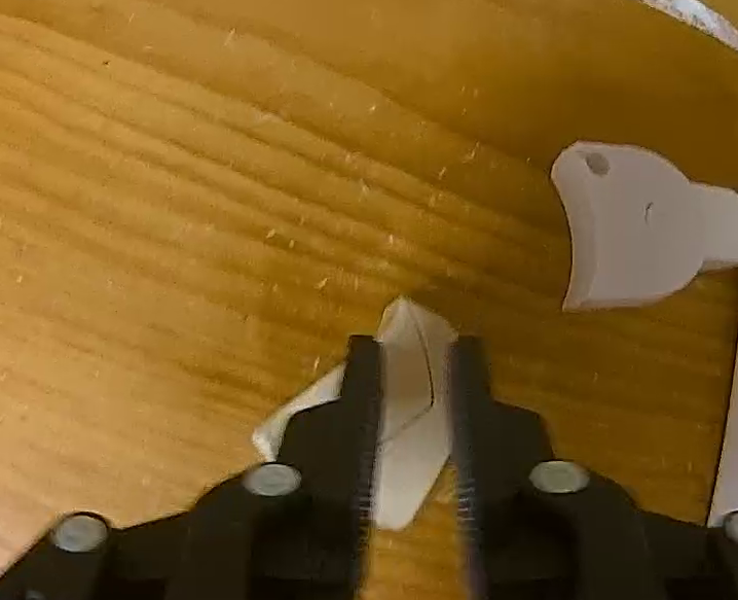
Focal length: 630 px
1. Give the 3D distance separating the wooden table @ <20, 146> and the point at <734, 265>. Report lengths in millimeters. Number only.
262
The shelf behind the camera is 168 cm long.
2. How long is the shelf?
The shelf is 168 cm long.
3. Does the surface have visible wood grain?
Yes, it does.
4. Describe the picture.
A black two-fingered gripper is positioned around a folded white piece on a wooden surface, with a pale flared object to the right.
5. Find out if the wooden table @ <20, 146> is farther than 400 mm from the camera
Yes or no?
No
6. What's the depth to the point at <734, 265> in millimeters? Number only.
214
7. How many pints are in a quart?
Two pints
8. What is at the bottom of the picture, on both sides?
A black two-fingered gripper
